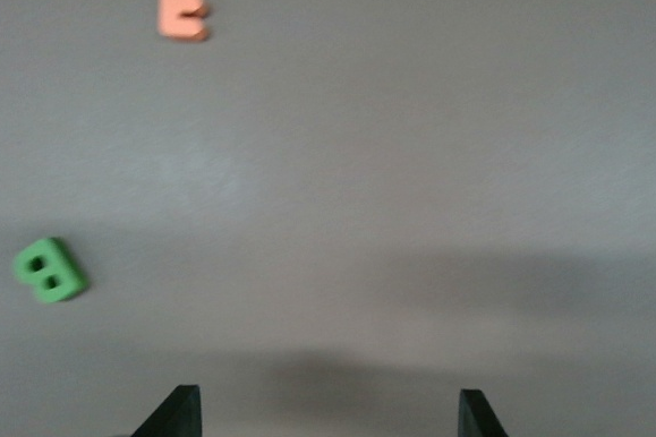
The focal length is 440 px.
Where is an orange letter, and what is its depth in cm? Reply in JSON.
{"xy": [181, 6], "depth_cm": 21.9}
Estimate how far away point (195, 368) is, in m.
0.231
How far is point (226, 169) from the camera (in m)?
0.227
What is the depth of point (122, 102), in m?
0.225
